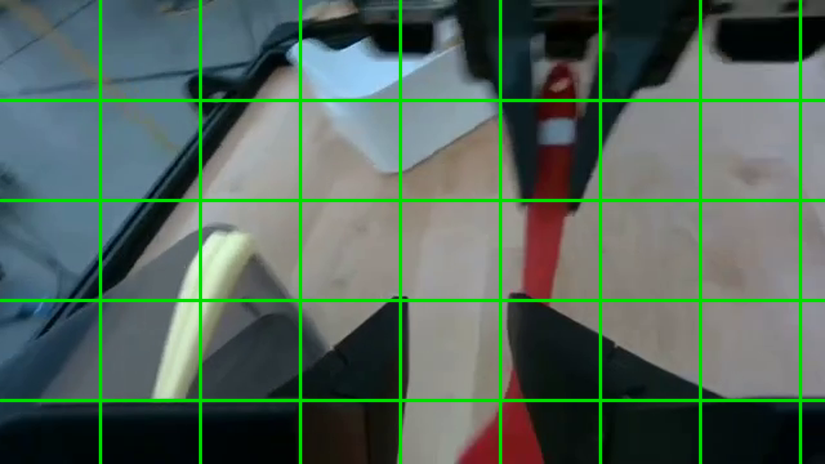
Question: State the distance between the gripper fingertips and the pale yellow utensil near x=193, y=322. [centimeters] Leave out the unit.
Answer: 14.9

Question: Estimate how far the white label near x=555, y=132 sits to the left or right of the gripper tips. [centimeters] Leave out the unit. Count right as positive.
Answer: +3.6

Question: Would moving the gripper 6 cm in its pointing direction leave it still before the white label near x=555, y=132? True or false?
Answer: false

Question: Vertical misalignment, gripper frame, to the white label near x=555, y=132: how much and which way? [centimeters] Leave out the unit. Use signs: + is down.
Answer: -4.1

